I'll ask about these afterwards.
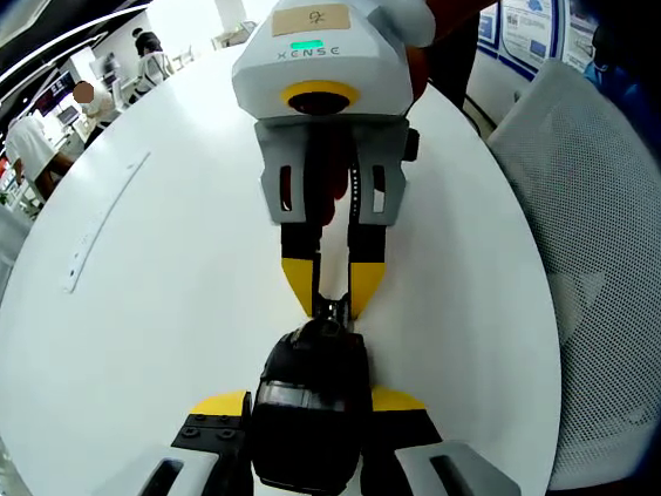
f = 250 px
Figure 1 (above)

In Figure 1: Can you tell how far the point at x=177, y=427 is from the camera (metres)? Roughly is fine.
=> Close to 0.13 metres.
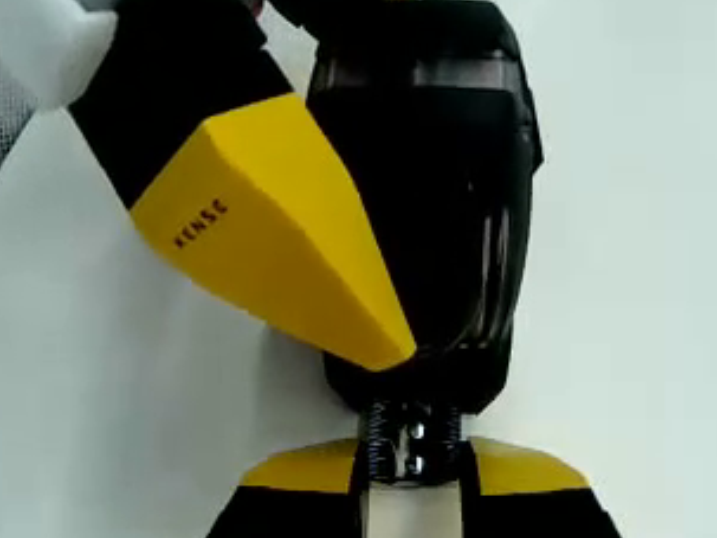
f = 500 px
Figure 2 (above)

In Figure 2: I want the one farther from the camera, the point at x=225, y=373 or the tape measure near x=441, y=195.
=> The point at x=225, y=373 is farther.
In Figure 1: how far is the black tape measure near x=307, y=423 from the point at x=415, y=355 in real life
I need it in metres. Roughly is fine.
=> They're about 0.11 metres apart.
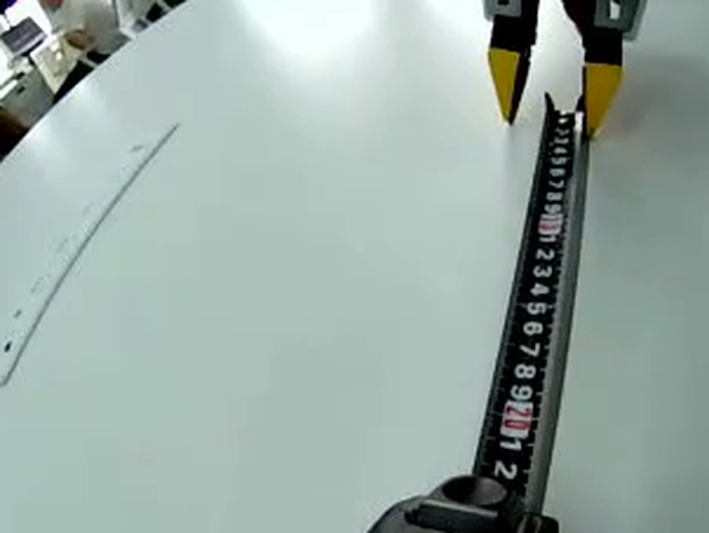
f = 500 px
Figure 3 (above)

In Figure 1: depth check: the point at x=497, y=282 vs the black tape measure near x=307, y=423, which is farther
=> Probably the point at x=497, y=282.
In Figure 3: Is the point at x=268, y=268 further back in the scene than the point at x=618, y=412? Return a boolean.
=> true
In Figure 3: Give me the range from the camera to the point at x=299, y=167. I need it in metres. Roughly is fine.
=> I'd say 0.33 metres.
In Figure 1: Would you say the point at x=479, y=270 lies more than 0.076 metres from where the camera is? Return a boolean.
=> true
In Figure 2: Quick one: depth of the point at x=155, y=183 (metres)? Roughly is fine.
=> 0.07 metres, roughly.
